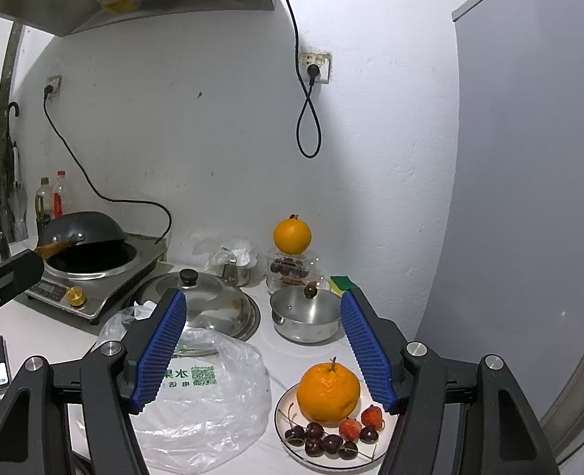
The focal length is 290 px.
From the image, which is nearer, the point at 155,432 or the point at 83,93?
the point at 155,432

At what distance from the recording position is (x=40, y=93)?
0.704 metres

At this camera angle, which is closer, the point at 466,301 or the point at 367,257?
the point at 466,301

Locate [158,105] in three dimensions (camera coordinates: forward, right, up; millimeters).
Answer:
(744, -406, 404)

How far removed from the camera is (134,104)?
74.0 cm

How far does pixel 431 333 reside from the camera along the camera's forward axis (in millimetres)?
622

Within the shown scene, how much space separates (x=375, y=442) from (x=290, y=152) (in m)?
0.718

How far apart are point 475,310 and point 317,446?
1.261ft

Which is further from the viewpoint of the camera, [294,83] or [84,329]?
[294,83]

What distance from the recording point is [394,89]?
72.3 centimetres

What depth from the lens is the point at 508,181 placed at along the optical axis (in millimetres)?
395

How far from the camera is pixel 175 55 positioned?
2.288 ft

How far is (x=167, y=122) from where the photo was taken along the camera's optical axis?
0.760 metres

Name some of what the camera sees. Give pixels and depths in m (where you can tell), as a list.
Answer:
- emptied plastic bag [211, 413]: 0.363 m
- small steel pot [304, 320]
- induction cooker [95, 283]: 0.506 m
- clear box [290, 272]
- large glass lid [216, 297]
- knotted bag [237, 258]: 0.731 m

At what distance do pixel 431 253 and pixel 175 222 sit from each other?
82.8 cm

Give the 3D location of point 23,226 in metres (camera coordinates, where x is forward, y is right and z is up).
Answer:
(0.838, -1.165, 0.021)

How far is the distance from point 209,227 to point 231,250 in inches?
6.08

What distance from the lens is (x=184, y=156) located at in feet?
2.590
